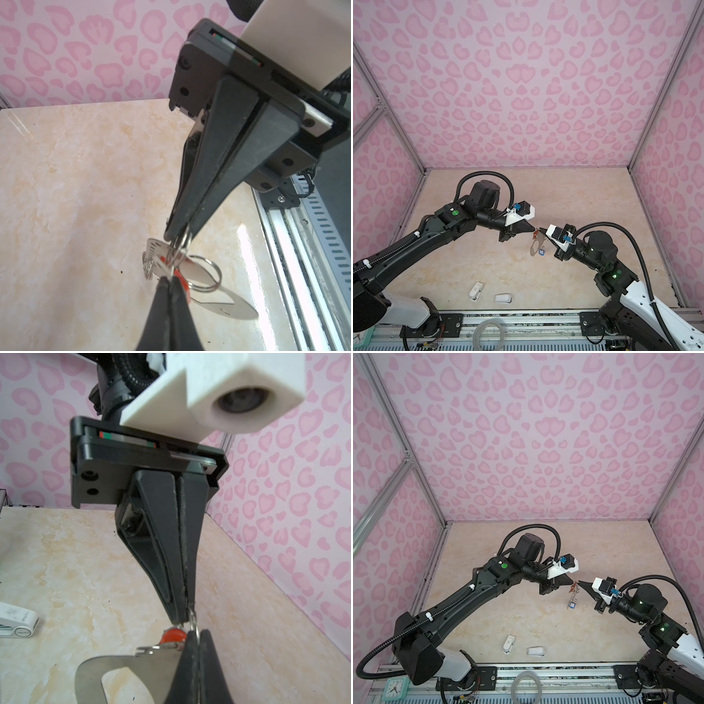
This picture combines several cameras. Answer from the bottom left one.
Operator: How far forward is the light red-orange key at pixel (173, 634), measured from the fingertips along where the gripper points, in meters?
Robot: 0.012 meters.
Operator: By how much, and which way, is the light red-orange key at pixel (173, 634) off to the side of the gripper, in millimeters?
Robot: 12 millimeters to the left.
